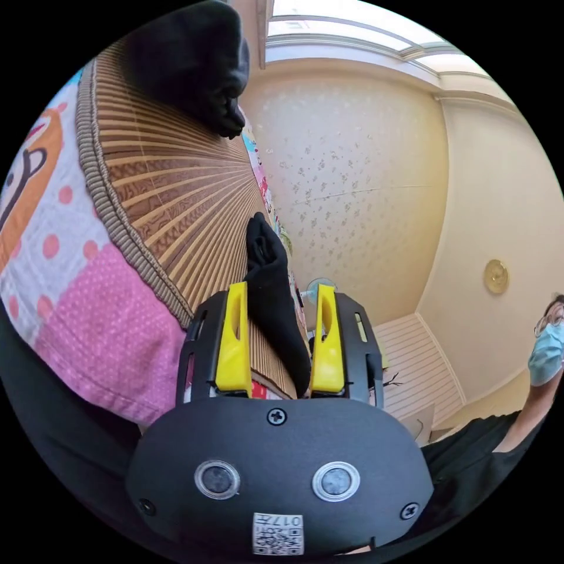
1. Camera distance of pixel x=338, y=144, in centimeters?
135.9
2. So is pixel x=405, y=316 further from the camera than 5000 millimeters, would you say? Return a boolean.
false
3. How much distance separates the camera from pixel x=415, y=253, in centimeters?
224.3
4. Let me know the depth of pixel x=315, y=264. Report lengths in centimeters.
236.0
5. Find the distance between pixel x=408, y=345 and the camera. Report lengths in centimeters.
283.3
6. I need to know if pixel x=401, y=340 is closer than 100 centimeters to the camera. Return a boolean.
false
